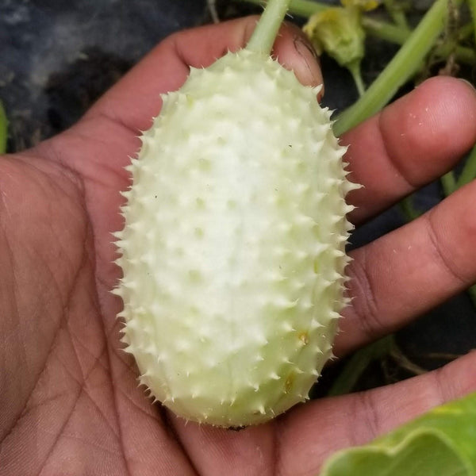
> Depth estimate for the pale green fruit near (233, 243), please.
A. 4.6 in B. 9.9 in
B. 9.9 in
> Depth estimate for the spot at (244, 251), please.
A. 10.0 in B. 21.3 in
A. 10.0 in
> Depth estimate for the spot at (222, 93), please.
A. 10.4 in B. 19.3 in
A. 10.4 in
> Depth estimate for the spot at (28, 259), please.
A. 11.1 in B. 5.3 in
A. 11.1 in
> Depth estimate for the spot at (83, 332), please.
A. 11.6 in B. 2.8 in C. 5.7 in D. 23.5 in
A. 11.6 in
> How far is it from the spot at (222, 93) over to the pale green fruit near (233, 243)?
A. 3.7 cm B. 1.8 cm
A. 3.7 cm
